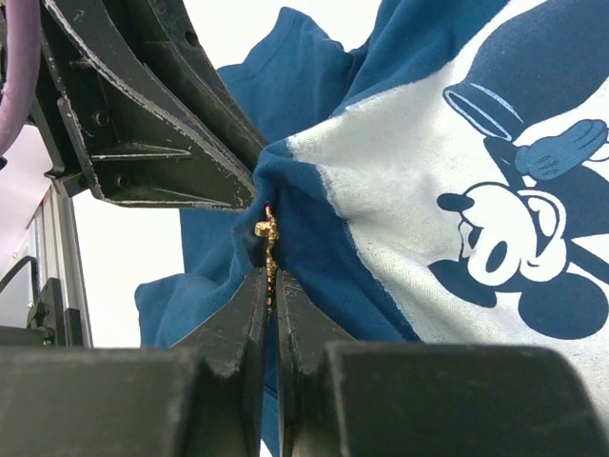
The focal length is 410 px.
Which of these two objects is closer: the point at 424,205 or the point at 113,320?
the point at 424,205

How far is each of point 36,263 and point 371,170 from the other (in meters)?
0.533

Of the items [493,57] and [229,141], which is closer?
[229,141]

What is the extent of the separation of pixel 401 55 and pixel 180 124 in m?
0.126

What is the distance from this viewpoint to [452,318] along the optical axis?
0.166m

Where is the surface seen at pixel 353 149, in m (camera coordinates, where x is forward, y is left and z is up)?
(0.176, -0.020, 0.034)

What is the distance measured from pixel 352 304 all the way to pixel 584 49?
0.137 metres

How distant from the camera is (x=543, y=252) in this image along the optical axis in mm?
158

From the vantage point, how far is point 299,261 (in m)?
0.159

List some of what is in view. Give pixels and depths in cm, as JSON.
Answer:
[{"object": "small gold brooch", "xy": [266, 233], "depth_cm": 14.4}]

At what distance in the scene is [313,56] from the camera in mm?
264

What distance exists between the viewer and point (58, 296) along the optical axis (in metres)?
0.442

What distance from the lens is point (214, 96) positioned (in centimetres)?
17.2

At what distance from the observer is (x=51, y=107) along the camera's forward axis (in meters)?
0.167

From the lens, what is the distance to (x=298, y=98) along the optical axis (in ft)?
0.892

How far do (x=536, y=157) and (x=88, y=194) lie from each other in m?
0.488

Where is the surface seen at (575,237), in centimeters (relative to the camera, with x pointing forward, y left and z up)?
(15.2, -9.6, -0.3)

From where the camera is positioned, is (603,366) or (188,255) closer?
(603,366)
